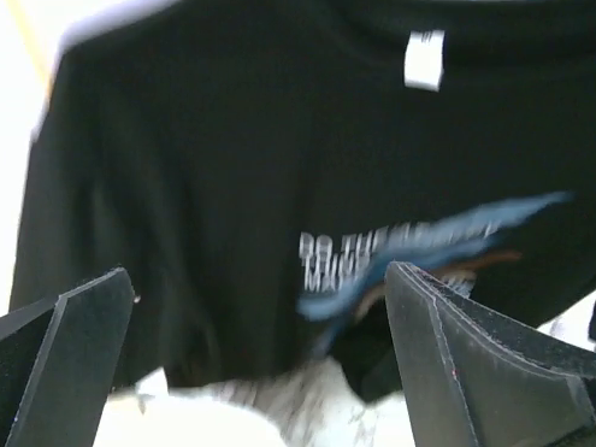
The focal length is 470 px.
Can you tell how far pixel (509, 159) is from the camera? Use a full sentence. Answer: The distance from the camera to pixel (509, 159) is 299mm.
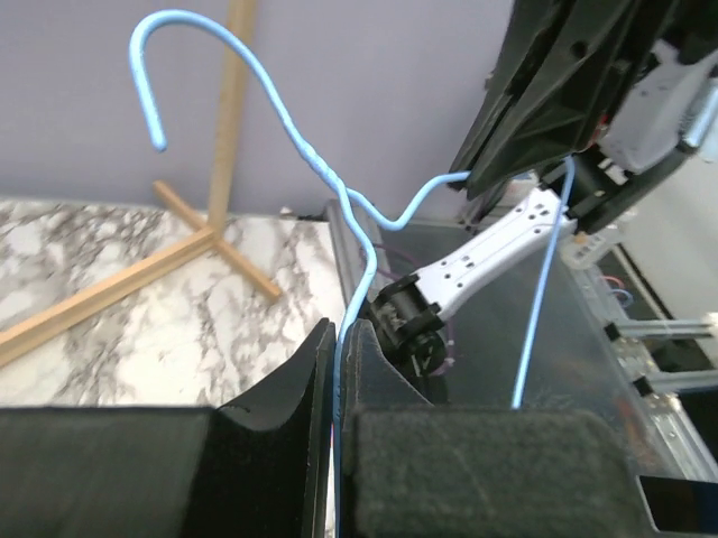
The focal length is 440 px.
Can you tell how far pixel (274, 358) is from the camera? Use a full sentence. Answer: The distance from the camera to pixel (274, 358) is 593mm.
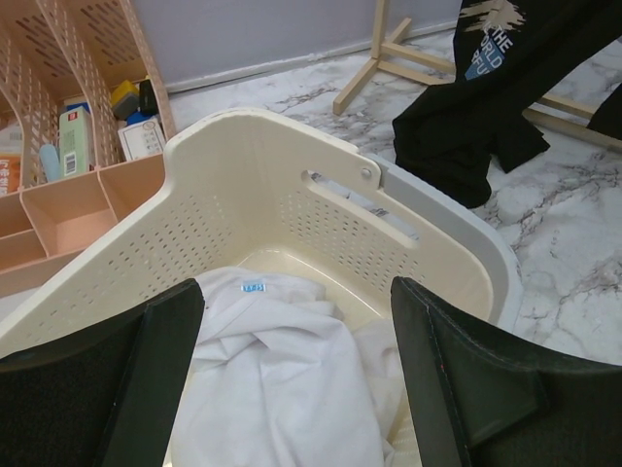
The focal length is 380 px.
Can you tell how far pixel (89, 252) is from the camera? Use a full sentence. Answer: The distance from the camera to pixel (89, 252) is 277mm.
